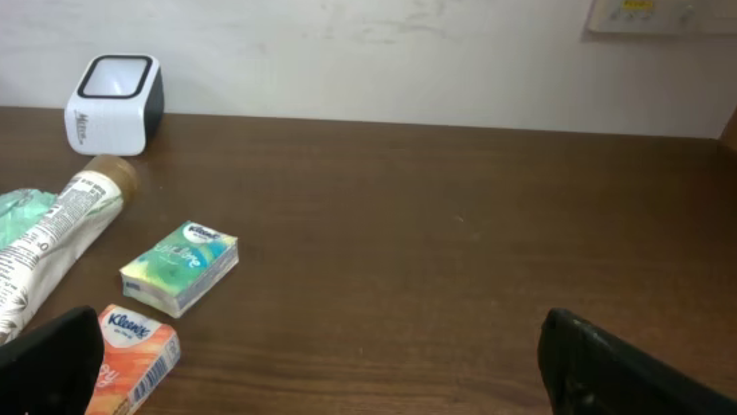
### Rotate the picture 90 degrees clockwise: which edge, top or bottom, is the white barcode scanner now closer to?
Top

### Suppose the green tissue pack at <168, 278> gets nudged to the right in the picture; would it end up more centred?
Yes

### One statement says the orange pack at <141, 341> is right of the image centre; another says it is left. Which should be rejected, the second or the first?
The first

